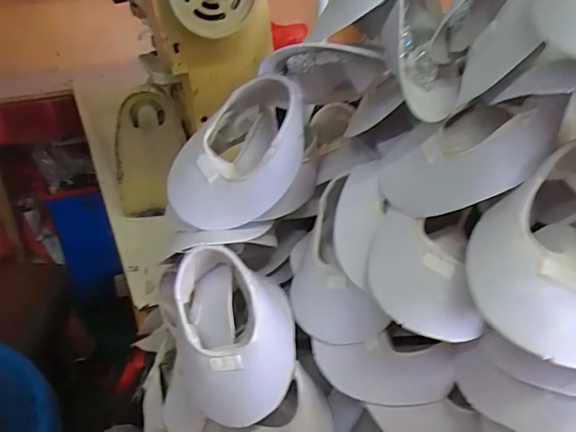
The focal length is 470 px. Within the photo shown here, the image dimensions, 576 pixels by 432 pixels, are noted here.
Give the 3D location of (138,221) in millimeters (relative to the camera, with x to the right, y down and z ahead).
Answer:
(-251, 9, 772)

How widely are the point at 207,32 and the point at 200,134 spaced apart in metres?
0.24

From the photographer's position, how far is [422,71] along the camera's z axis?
379mm

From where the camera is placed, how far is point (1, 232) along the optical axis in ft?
5.71

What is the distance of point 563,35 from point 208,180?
284 mm

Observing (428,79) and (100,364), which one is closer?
(428,79)

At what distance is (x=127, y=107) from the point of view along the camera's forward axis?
69.9cm

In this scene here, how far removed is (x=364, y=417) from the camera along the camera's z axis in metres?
0.45

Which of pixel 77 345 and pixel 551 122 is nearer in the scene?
pixel 551 122

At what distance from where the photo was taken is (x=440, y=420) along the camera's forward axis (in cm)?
36.9

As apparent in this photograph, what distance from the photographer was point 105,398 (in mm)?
1212

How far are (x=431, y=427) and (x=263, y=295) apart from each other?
0.550ft

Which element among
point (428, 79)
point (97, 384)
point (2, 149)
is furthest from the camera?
point (2, 149)

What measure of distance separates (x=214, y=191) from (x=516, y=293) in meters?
0.25

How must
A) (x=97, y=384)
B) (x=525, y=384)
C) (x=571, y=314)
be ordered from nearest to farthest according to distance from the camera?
(x=571, y=314)
(x=525, y=384)
(x=97, y=384)

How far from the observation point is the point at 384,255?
1.238 feet

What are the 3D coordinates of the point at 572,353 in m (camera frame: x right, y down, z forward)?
(0.162, 0.078, 0.278)

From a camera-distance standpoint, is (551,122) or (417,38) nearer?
(551,122)

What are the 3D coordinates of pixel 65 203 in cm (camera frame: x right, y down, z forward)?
(-75.2, -4.2, 154.0)

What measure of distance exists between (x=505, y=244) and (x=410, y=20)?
182 mm

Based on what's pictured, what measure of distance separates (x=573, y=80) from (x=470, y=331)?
0.17 metres

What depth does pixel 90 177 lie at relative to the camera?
5.189 ft

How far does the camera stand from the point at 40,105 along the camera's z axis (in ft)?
5.13
